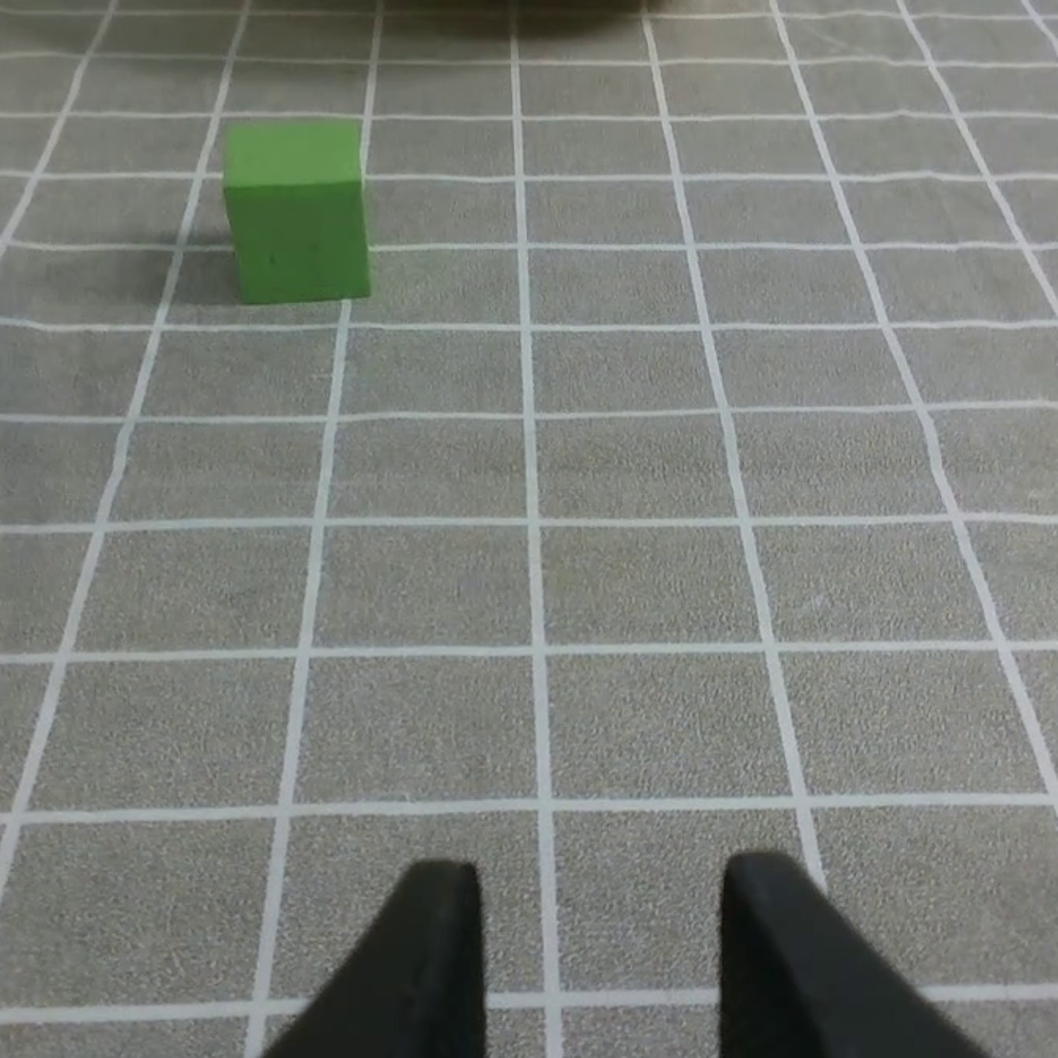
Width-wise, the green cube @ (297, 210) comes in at 0.036 m.
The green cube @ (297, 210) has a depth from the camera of 0.373 m.
